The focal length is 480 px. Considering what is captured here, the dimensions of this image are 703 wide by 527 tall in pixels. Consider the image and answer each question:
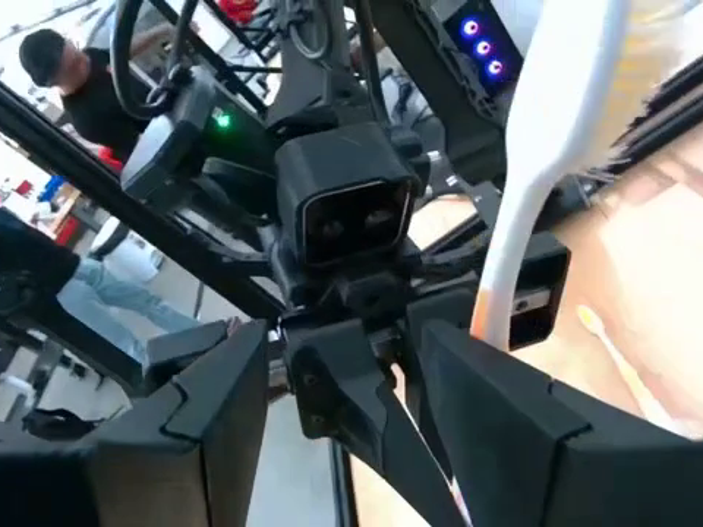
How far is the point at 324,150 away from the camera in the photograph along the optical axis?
6.92 inches

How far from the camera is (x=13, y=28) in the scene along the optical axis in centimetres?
407.2

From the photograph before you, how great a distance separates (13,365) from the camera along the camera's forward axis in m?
3.525

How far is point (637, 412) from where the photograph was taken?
1.386ft

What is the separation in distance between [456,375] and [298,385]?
92mm

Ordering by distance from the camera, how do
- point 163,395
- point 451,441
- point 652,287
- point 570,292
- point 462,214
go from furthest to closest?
point 462,214 → point 570,292 → point 652,287 → point 451,441 → point 163,395

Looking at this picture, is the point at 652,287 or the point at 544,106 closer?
the point at 544,106

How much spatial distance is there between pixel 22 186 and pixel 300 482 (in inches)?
205.14

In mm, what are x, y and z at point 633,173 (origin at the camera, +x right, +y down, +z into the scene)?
(324, -104, 578)

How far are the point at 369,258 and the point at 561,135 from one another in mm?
131

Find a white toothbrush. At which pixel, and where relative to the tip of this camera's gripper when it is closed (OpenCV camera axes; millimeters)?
[529, 161], offset (27, -34, -33)

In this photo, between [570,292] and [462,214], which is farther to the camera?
[462,214]

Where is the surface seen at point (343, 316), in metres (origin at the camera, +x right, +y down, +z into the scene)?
(-0.004, 0.020, 0.179)

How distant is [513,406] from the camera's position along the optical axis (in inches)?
2.80

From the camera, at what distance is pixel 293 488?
61.6 centimetres

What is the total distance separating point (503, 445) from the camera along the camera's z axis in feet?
0.245

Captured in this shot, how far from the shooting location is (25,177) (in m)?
4.569

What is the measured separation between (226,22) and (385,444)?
288.3cm
